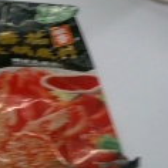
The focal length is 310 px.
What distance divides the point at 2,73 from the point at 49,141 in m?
0.067

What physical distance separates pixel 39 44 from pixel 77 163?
5.20 inches

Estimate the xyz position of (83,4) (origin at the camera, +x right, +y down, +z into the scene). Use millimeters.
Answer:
(-2, -99, 385)

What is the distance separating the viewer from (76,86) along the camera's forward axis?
0.230m

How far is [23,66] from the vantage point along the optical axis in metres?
0.234

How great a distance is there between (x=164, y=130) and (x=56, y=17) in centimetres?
14.4

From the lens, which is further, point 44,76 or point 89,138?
point 44,76

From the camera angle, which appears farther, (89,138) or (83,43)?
(83,43)

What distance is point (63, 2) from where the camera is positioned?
14.87 inches

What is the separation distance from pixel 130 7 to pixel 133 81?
0.145m

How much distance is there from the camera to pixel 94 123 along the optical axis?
202 millimetres

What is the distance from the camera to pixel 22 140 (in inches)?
7.03

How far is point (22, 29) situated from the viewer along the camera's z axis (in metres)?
0.291

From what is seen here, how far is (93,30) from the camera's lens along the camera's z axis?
346mm

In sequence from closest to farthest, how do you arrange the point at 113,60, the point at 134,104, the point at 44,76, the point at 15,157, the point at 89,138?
the point at 15,157 → the point at 89,138 → the point at 44,76 → the point at 134,104 → the point at 113,60

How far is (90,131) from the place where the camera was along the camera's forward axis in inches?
7.69

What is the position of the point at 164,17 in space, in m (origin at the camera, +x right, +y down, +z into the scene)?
(0.100, -0.084, 0.405)

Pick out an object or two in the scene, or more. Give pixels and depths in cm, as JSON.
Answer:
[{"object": "red-and-black packet", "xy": [16, 91], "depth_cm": 20.3}]
